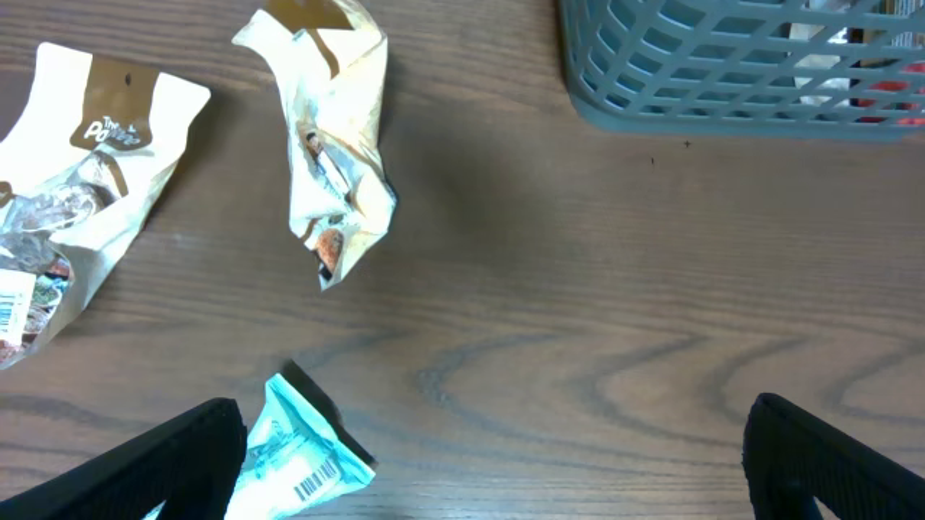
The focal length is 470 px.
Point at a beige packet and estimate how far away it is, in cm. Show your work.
Pixel: (94, 143)
Edge pixels: (5, 367), (126, 64)
Size in the image = √((126 − 5)² + (367 − 64)²) = 326 px
True size ≈ 20.4 cm
Depth = focal length × true size ÷ size in the image = 470 × 20.4 ÷ 326 = 29.4 cm
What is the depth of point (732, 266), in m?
0.366
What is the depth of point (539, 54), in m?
0.399
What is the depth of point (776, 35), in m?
0.267
